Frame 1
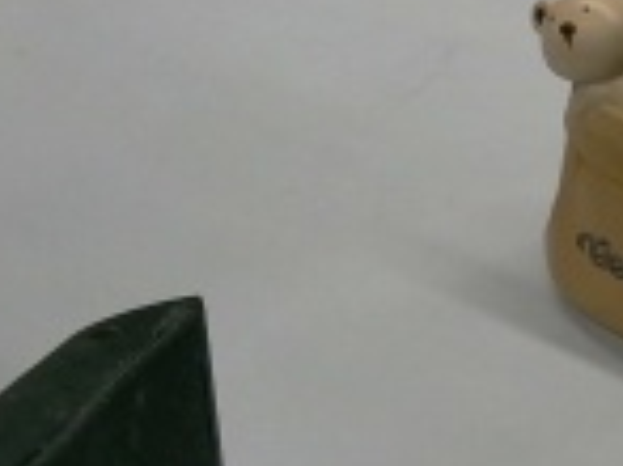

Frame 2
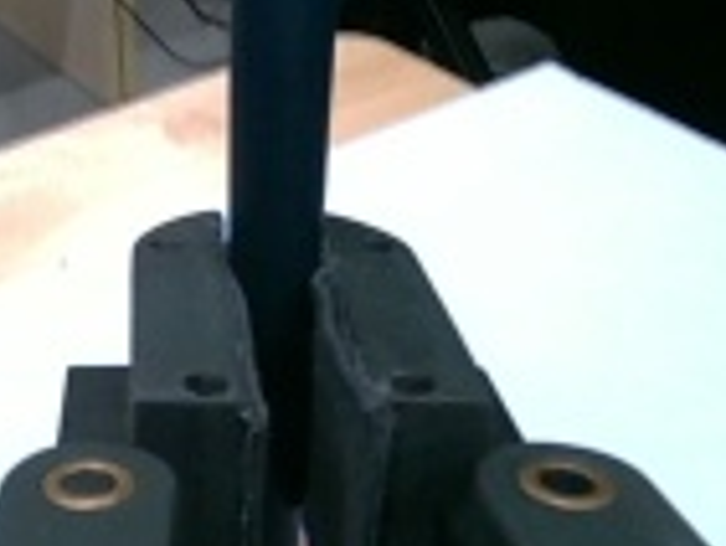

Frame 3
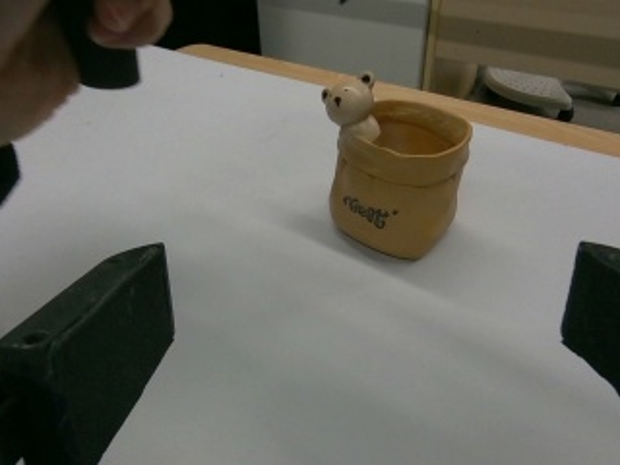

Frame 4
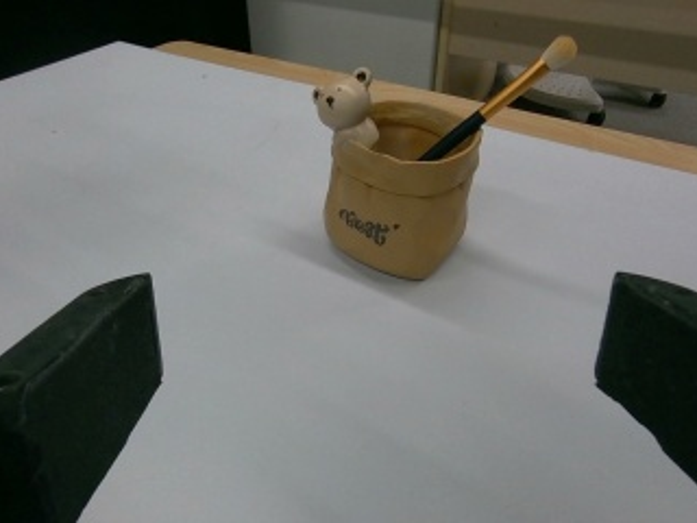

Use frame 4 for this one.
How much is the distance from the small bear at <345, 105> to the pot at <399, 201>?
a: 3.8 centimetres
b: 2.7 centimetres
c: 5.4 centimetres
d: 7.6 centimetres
c
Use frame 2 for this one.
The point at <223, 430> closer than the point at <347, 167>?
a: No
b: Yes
b
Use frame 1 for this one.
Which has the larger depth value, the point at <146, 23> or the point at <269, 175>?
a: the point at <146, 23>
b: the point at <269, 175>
a
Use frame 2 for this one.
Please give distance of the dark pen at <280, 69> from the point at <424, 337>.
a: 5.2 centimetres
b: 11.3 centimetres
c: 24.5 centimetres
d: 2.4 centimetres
d
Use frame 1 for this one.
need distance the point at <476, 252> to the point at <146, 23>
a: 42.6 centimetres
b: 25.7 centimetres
b
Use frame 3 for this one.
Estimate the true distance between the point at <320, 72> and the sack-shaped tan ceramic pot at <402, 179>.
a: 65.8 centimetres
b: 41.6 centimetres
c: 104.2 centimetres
b
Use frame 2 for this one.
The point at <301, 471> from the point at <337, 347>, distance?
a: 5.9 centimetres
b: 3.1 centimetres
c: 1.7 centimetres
c
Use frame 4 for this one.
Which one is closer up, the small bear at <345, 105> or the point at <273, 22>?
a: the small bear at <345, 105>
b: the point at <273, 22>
a
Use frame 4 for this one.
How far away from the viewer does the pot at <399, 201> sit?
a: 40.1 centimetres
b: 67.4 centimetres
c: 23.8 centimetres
c
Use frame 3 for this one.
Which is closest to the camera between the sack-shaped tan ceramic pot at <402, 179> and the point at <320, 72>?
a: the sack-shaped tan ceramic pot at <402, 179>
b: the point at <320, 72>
a
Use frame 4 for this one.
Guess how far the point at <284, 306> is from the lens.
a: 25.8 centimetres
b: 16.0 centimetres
a
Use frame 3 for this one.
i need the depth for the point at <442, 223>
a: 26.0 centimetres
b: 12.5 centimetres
a
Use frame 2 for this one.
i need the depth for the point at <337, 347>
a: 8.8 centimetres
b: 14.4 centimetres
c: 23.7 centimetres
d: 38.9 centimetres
a
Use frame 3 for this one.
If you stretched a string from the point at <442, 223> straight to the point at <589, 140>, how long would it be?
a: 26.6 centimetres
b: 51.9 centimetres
a
